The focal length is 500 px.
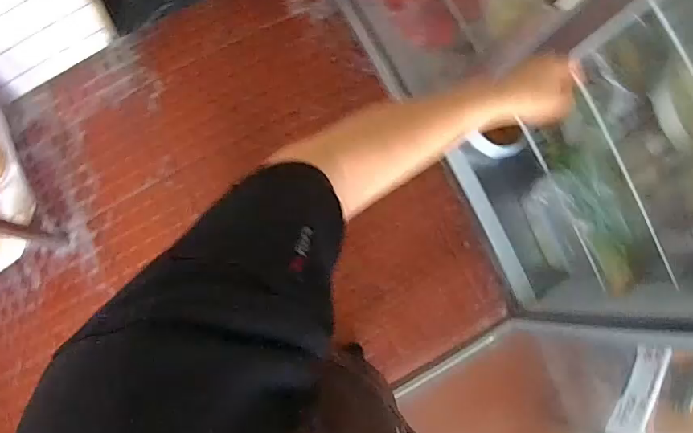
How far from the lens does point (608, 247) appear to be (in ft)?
3.34

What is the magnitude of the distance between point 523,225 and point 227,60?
1.02 metres

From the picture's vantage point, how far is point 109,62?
1368mm

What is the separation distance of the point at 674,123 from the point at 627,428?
0.75 metres

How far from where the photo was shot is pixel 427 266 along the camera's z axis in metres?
1.47

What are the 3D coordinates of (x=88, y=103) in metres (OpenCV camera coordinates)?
(-0.796, -0.334, 1.347)

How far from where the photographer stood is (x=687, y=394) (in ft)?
3.42

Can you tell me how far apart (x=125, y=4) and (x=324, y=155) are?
1421mm

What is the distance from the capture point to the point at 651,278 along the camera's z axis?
0.98 metres

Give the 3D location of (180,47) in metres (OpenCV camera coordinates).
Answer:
(-0.518, -0.521, 1.418)

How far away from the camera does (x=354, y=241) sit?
55.24 inches

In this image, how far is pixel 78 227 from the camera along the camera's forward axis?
1317 millimetres

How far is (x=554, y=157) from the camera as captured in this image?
3.387 feet

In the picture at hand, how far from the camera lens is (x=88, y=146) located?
1.33m

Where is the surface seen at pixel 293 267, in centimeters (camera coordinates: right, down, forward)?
(-2.9, 2.8, 26.6)
